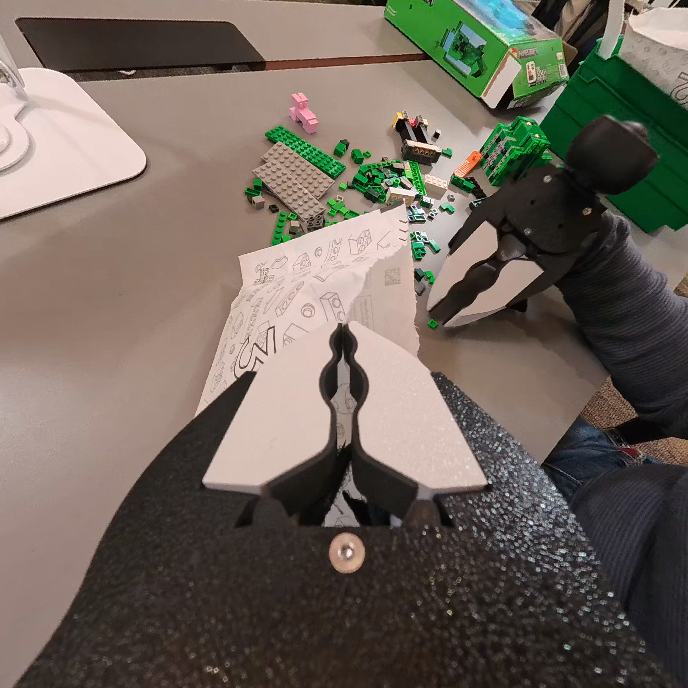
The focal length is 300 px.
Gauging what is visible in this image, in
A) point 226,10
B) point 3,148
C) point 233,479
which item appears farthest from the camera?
point 226,10

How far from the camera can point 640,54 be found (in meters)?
0.406

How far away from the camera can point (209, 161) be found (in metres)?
0.317

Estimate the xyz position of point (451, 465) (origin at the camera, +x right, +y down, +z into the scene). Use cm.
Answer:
(2.5, 2.8, 6.8)

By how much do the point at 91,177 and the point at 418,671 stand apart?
379mm

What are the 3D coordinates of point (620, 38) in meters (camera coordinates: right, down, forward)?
(0.428, -0.472, 0.463)

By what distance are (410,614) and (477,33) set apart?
2.466ft

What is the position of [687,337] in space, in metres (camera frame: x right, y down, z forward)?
(0.339, -0.007, 0.294)

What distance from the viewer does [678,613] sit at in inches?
7.57

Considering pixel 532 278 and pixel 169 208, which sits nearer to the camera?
pixel 532 278

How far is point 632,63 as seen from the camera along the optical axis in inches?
16.53

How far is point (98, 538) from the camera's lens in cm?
17.3

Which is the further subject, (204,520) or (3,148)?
(3,148)

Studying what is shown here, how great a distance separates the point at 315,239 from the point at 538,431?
27.1cm

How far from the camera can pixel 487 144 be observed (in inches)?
17.50

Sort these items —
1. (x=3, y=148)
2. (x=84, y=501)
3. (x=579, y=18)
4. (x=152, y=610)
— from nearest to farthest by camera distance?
(x=152, y=610), (x=84, y=501), (x=3, y=148), (x=579, y=18)

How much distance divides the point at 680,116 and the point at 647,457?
46.5cm

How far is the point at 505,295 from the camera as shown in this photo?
0.267 metres

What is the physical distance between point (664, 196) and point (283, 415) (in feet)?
2.253

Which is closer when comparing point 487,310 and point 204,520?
point 204,520

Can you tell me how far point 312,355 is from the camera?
10.3 centimetres

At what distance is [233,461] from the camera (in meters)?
0.068
